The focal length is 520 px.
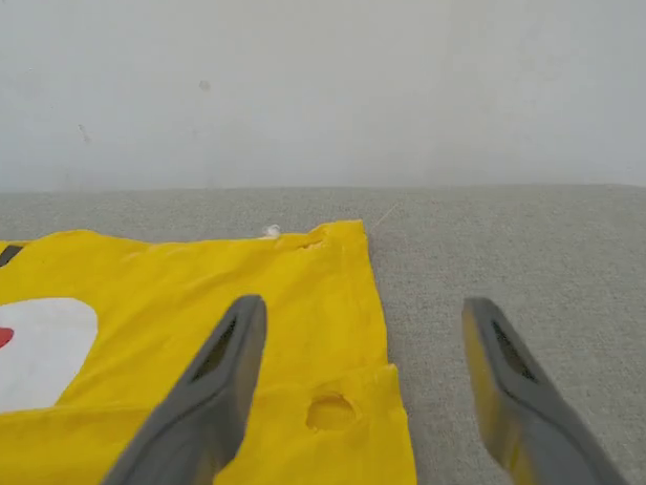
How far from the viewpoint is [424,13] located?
1.457ft

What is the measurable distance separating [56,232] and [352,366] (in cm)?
23.4

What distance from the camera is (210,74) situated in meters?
0.485

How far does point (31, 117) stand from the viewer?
517mm

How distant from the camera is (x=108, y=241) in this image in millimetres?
327

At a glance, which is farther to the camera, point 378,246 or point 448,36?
point 448,36

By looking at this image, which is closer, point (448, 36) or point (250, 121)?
point (448, 36)

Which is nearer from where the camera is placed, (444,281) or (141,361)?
(141,361)

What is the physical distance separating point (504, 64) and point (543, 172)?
5.06 inches

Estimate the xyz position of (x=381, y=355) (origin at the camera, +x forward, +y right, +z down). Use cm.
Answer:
(24.2, 2.7, 5.3)

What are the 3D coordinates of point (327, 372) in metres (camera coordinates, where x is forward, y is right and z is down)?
(0.240, 0.002, 0.060)

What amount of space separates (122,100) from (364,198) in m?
0.264

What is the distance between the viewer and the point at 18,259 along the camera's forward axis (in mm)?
316

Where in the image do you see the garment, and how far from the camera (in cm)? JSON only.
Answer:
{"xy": [13, 457], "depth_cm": 20.7}

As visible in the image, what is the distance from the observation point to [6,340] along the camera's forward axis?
0.261 m

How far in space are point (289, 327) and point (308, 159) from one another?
11.70 inches

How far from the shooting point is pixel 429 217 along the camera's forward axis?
1.207ft

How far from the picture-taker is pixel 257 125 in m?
0.514
